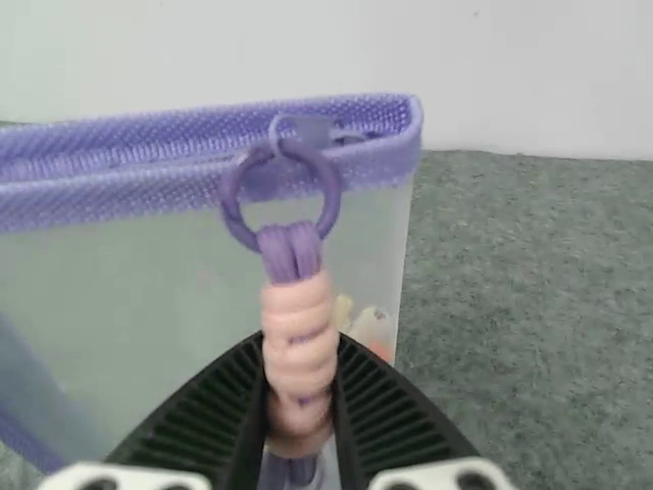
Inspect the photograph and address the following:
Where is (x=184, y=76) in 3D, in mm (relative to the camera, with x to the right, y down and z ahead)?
(-147, -164, 446)

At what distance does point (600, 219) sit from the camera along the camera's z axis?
1.210ft

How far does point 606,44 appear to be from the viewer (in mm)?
392

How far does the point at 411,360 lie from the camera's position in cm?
28.3

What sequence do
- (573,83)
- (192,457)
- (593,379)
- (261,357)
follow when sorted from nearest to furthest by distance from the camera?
(192,457), (261,357), (593,379), (573,83)

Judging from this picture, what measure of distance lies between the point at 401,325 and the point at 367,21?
0.263 m

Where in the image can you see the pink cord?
(298, 316)

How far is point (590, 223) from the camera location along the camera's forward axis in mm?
366

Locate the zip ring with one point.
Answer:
(281, 193)

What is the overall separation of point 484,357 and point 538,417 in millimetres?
43

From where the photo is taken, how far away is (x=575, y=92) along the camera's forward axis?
0.424m

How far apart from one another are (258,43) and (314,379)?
38.7 cm

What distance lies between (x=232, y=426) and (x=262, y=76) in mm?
406

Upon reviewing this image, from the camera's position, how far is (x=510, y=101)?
1.427ft

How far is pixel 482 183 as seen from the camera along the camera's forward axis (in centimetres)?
39.7

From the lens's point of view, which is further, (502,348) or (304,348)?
(502,348)

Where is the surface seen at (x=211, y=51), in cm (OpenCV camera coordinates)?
(-11.6, -17.9, 42.7)

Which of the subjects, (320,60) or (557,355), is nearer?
(557,355)

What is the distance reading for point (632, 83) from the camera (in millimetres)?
413
